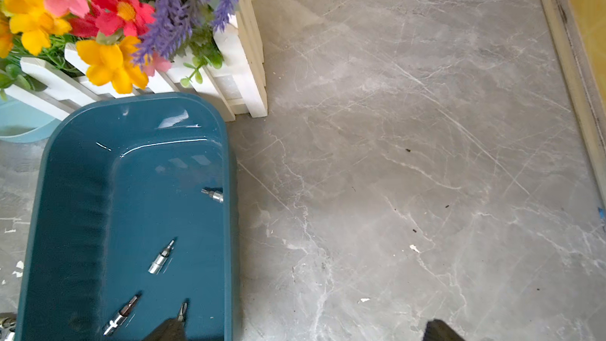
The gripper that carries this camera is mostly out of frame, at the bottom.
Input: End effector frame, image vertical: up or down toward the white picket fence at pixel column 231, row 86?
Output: up
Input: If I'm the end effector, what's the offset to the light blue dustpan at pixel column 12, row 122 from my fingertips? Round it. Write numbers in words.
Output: thirty-five centimetres left, one centimetre up, twenty-four centimetres forward
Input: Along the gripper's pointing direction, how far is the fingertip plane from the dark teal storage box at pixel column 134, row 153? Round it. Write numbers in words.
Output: twenty-one centimetres
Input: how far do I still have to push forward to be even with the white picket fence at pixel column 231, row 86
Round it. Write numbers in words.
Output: twenty centimetres
